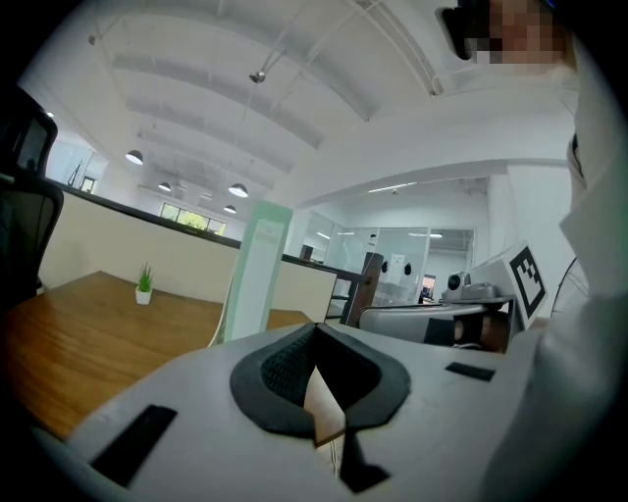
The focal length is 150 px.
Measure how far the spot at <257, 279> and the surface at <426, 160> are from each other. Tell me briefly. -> approx 1.78 m
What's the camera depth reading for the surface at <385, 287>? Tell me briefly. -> It's roughly 3.10 m from the lens.
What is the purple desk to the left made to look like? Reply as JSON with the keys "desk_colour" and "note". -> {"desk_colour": "brown", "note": "The desk on the left isn't purple; it has a brown wood-look top."}
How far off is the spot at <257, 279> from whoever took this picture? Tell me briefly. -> About 0.14 m.
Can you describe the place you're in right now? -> I'm in a bright indoor space that looks like an office, with a white ceiling, hanging lamps and glass partitions in the background. There is a wood-look desk beside a low cream partition, and a dark chair at the left edge. A person is partly visible on the right, with a blurred patch at the top.
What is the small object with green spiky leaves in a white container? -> It is a small potted plant.
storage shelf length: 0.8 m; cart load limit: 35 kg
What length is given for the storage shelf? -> The storage shelf is listed as 0.8 m long.
